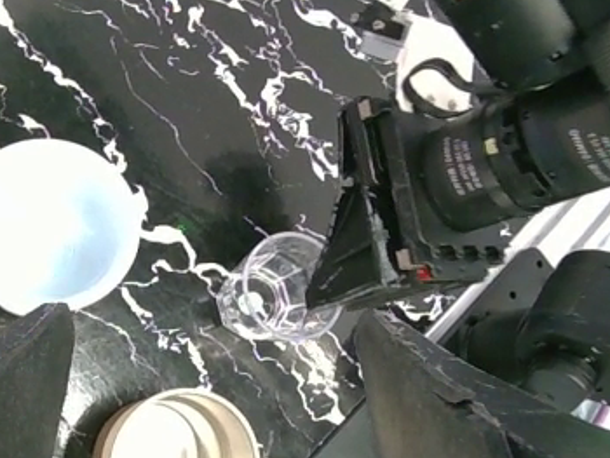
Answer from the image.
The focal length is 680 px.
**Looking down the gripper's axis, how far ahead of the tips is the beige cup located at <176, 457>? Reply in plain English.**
Along where the gripper points, the separation between its tips and the beige cup located at <176, 457> is 8.1 cm.

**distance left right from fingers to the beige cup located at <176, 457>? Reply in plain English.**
The side offset from the fingertips to the beige cup located at <176, 457> works out to 2.6 cm left.

